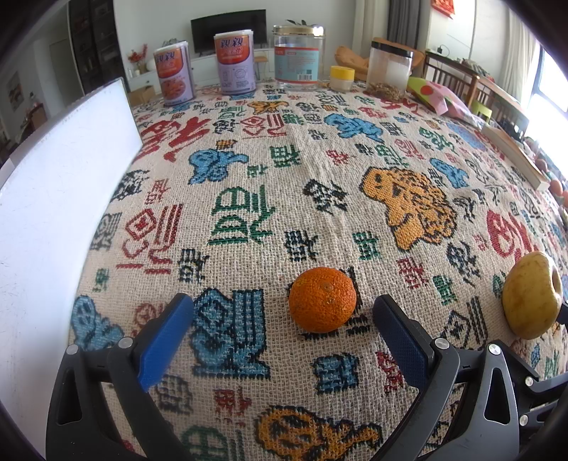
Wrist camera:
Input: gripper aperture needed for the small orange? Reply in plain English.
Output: A grasp on the small orange requires a jaw opening of about 3.1 centimetres.
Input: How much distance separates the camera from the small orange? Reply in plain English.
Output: From the lens, the small orange is about 9.1 centimetres away.
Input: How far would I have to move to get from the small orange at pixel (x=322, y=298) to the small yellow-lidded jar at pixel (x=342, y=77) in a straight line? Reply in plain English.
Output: distance from the small orange at pixel (x=322, y=298) to the small yellow-lidded jar at pixel (x=342, y=77) is roughly 39.4 centimetres
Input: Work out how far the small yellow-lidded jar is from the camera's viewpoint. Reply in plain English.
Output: The small yellow-lidded jar has a depth from the camera of 31.2 centimetres.
